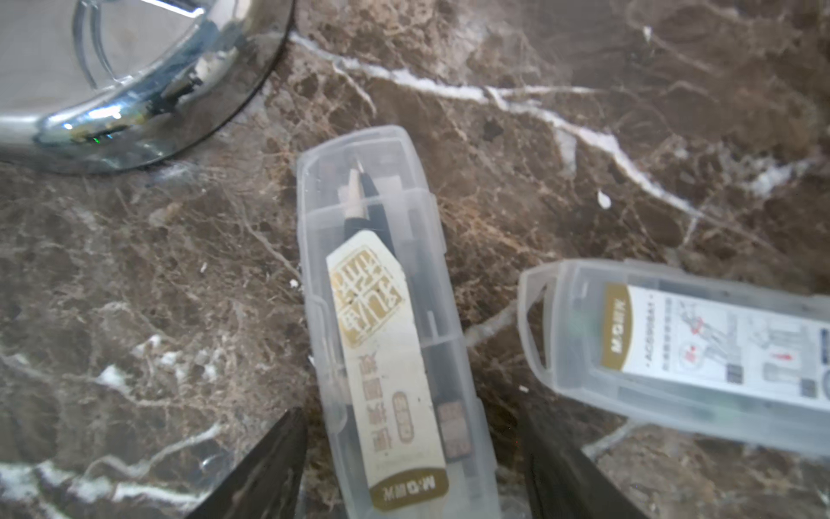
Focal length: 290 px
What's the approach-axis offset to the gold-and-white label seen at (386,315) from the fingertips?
0.9 centimeters
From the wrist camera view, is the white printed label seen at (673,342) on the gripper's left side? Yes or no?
no
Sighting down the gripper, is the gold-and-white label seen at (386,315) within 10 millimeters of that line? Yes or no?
no
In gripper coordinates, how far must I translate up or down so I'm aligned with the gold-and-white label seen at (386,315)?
3.4 centimeters up
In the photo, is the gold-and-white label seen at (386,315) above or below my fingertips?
above
